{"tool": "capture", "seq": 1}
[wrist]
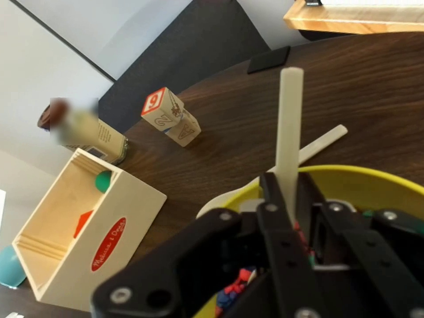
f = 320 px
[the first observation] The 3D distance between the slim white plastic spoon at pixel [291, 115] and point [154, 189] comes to 209 millimetres.
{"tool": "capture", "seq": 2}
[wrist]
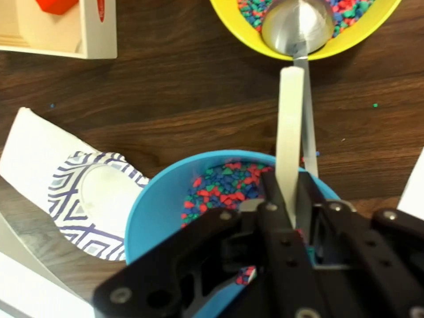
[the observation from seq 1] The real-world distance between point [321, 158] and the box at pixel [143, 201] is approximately 177 millimetres.
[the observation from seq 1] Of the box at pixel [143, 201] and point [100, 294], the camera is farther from the box at pixel [143, 201].
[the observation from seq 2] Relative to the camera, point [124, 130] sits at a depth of 419 millimetres.
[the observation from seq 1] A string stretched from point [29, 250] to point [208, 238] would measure 348 millimetres.
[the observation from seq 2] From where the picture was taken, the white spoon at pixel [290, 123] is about 158 millimetres away.
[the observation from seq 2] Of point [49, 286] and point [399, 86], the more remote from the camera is point [49, 286].
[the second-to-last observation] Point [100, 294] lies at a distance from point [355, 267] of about 70 millimetres.
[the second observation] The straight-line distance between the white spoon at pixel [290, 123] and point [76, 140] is 351 millimetres.
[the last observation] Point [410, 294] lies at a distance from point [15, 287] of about 935 millimetres.
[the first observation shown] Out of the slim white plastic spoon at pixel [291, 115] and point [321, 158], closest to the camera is the slim white plastic spoon at pixel [291, 115].
